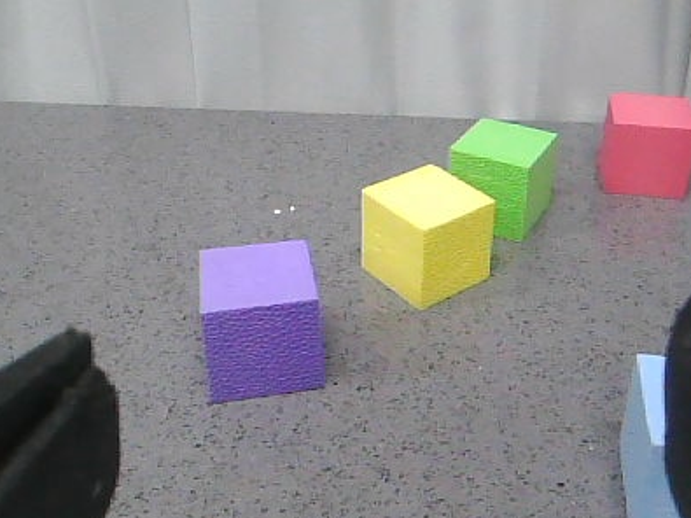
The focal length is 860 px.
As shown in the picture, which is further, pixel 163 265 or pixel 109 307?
pixel 163 265

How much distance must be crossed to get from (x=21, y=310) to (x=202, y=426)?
6.36 inches

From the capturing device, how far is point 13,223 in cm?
63.6

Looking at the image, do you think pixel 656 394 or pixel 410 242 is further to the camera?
pixel 410 242

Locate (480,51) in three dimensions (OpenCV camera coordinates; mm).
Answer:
(119, -184, 746)

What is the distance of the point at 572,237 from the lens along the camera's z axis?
0.603 m

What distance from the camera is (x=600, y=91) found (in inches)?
29.60

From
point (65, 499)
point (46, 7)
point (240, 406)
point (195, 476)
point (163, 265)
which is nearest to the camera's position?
point (65, 499)

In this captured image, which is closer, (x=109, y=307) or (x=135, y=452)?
(x=135, y=452)

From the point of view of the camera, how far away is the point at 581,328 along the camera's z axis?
516mm

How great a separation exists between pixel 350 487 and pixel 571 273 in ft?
0.749

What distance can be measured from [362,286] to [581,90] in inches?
12.86

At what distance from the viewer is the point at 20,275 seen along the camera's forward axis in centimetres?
57.8

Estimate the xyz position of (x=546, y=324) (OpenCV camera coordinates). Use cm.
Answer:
(12.3, 4.0, 51.9)

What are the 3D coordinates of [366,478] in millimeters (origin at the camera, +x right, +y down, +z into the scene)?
(11, 106, 424)

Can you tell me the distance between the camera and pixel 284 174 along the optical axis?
2.263 feet

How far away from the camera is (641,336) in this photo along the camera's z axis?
50.7cm

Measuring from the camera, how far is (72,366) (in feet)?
0.304

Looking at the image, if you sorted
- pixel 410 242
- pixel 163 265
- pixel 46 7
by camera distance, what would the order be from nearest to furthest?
pixel 410 242 → pixel 163 265 → pixel 46 7

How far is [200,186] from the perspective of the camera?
0.676m

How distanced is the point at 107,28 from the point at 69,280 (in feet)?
0.972

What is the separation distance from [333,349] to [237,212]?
177 millimetres

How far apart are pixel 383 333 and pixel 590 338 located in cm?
12.4
